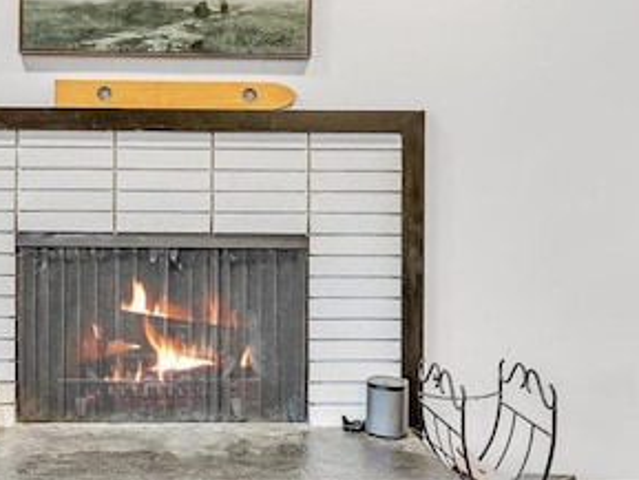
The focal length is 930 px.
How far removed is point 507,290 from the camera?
10.6 ft

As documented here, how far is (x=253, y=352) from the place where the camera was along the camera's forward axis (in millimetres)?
3083

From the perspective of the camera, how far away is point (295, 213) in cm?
310

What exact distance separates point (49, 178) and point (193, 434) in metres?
0.94

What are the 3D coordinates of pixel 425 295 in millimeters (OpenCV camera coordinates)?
(341, 180, 3174)

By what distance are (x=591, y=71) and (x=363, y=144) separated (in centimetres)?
79

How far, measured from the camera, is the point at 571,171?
3230mm

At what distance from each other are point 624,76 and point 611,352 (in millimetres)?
914

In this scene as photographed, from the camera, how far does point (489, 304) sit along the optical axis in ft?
10.6

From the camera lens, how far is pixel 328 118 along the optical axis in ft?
10.1

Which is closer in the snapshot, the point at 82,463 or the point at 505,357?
the point at 82,463

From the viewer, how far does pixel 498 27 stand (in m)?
3.17

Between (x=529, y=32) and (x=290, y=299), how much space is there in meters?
1.18

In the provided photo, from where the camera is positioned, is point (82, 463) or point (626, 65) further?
point (626, 65)

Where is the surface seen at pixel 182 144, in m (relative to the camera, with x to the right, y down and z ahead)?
(-0.45, -0.31, 3.04)

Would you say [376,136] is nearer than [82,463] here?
No

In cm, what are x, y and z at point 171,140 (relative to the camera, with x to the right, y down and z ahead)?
(-49, -33, 303)

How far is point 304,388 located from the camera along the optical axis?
3108 millimetres

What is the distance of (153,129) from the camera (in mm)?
3004

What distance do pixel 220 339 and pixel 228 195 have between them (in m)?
0.47

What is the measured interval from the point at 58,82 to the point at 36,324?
0.78 metres
